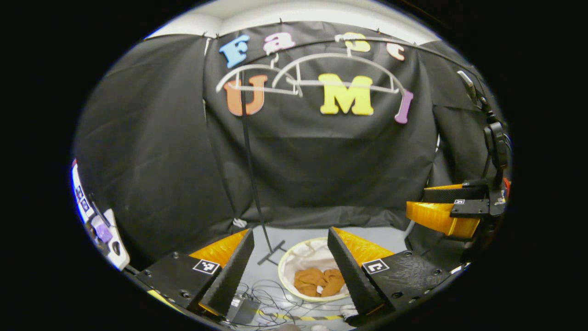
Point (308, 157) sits 92cm from the camera.
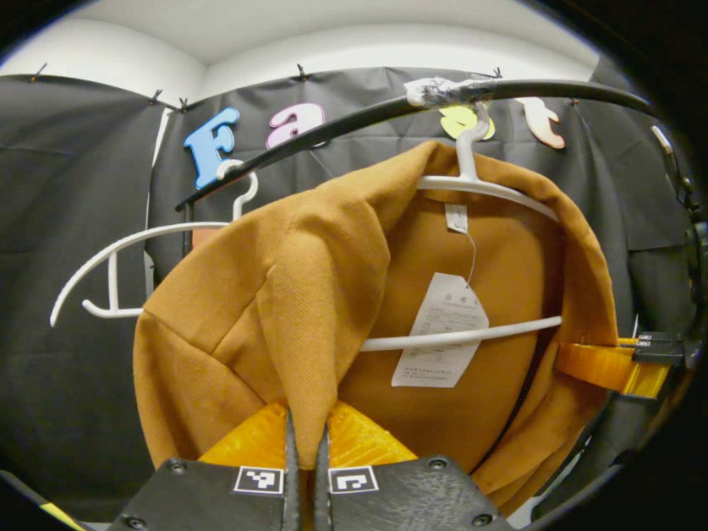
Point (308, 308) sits 11cm from the camera.
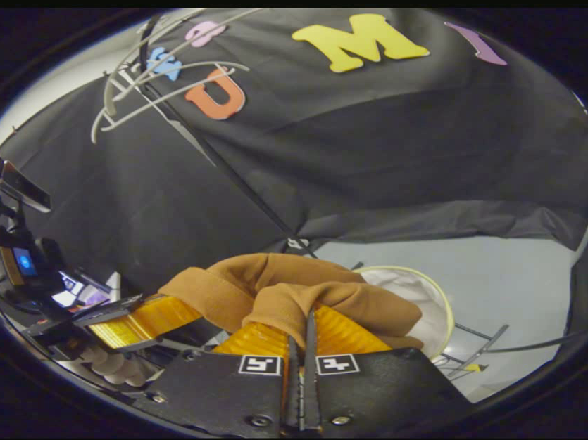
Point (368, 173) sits 94cm from the camera.
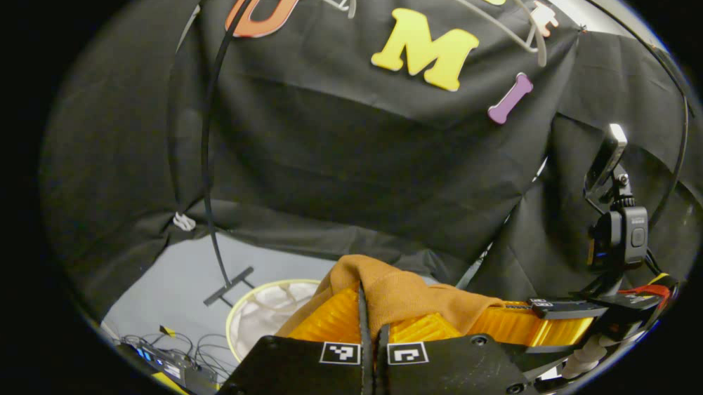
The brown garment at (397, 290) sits 12cm from the camera.
